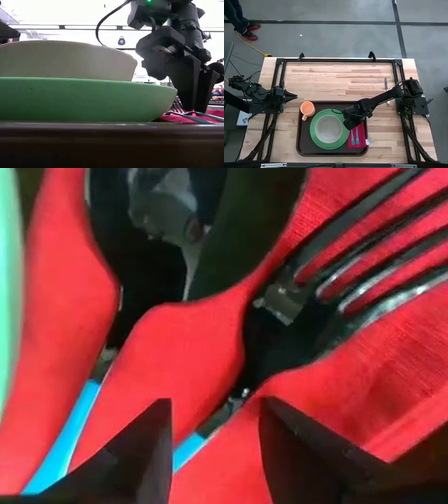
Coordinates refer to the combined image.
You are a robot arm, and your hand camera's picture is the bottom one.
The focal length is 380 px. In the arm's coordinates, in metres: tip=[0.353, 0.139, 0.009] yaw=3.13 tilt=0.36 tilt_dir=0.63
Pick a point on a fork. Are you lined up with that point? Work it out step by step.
Fork: at (348, 263)
Going straight down, the gripper lands at: (219, 408)
Gap right in the image ≈ 0.025 m
Gap up in the image ≈ 0.045 m
Image right, in the arm's axes = (cos(yaw), sin(yaw)) = (cos(3.13), sin(3.13)) = (-1.000, 0.012)
Image up, in the arm's axes = (-sin(yaw), cos(yaw)) = (-0.012, -1.000)
Move = gap right × image right + gap up × image up = 0.025 × (-1.000, 0.012) + 0.045 × (-0.012, -1.000) = (-0.026, -0.045) m
New position = tip + move = (0.353, 0.139) + (-0.026, -0.045) = (0.327, 0.094) m
Length of the move = √((-0.026)² + (-0.045)²) = 0.052 m
Lined up (within 0.02 m)? 0.052 ≥ 0.02, so no
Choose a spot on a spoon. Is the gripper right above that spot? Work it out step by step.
Spoon: at (146, 205)
Going straight down, the gripper lands at: (219, 408)
Gap right in the image ≈ -0.020 m
Gap up in the image ≈ 0.056 m
Image right, in the arm's axes = (cos(yaw), sin(yaw)) = (cos(3.13), sin(3.13)) = (-1.000, 0.012)
Image up, in the arm's axes = (-sin(yaw), cos(yaw)) = (-0.012, -1.000)
Move = gap right × image right + gap up × image up = -0.020 × (-1.000, 0.012) + 0.056 × (-0.012, -1.000) = (0.019, -0.056) m
New position = tip + move = (0.353, 0.139) + (0.019, -0.056) = (0.372, 0.083) m
Length of the move = √(0.019² + (-0.056)²) = 0.059 m
Lined up (within 0.02 m)? 0.059 ≥ 0.02, so no
